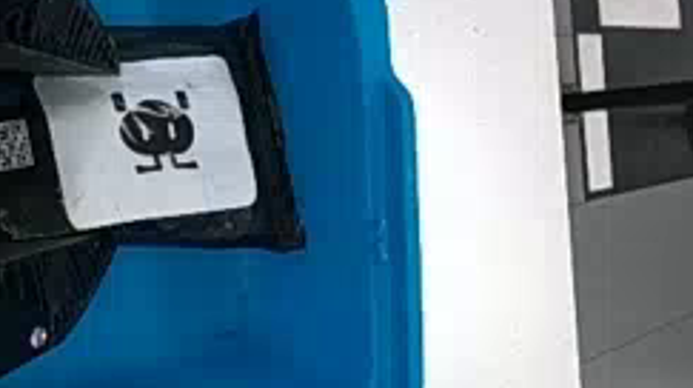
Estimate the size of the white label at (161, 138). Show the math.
True size ≈ 6.4 cm
Edges: (55, 156), (244, 125)
Size in pixels = √((244 - 55)² + (156 - 125)²) = 192 px
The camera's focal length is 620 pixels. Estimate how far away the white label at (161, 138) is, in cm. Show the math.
Depth = focal length × true size / size in pixels = 620 × 6.4 / 192 = 20.7 cm
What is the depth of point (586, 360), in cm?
157.2
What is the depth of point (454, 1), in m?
0.314
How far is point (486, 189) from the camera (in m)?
0.322
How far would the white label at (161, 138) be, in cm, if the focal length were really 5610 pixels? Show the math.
Depth = focal length × true size / size in pixels = 5610 × 6.4 / 192 = 187.0 cm
